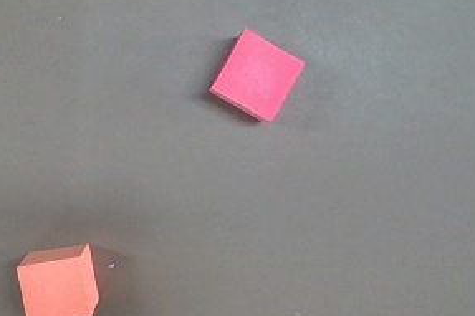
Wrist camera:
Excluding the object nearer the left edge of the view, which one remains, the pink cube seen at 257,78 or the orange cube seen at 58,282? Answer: the pink cube
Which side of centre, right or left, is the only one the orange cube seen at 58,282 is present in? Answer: left
